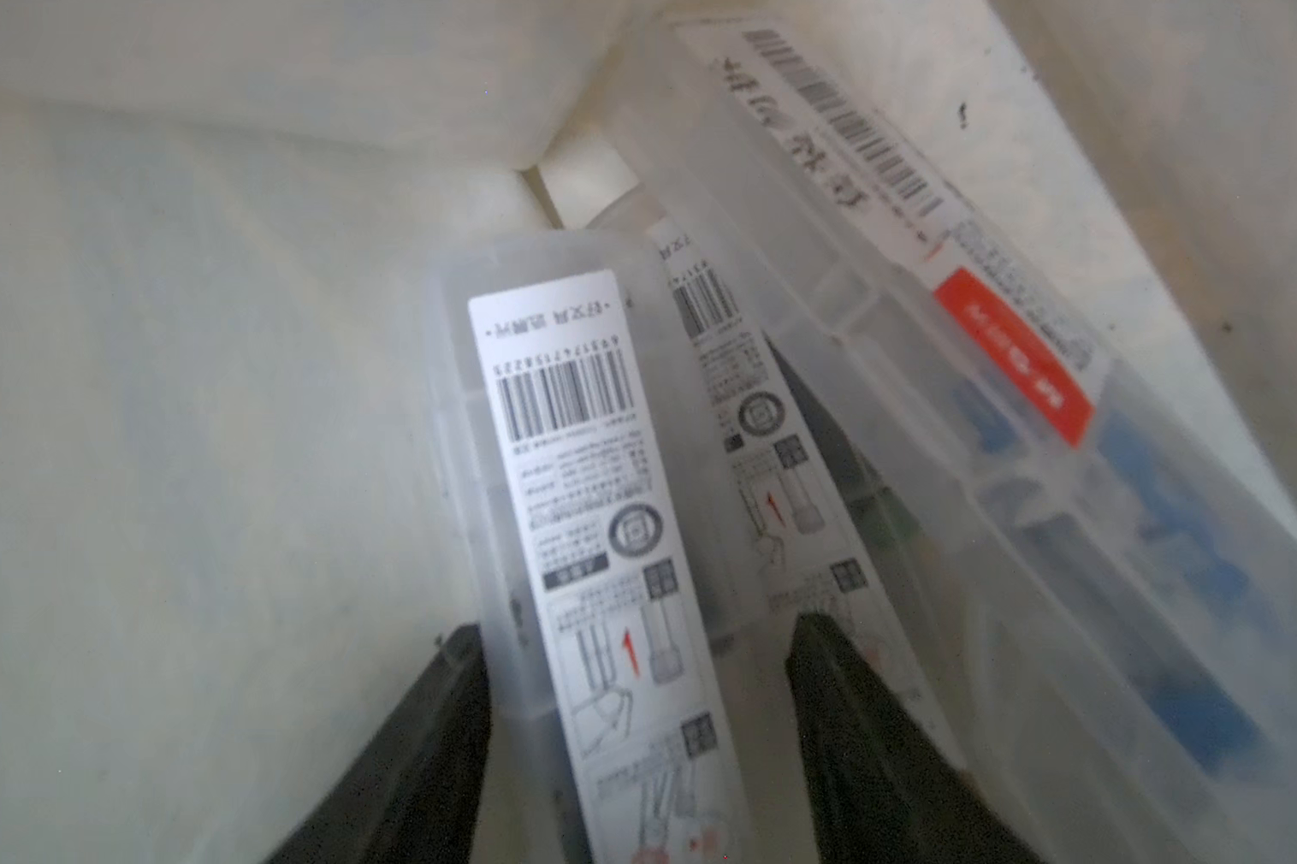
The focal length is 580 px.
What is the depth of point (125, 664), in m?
0.07
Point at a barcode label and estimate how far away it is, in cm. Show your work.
Location: (554, 397)
Endpoints: (503, 411), (626, 379)
Size in pixels = sqrt((626 - 503)^2 + (411 - 379)^2) = 127 px
True size ≈ 2.1 cm
Distance from the camera = focal length * true size / size in pixels = 580 * 2.1 / 127 = 9.6 cm
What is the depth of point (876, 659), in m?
0.10
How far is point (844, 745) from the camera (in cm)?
7.5
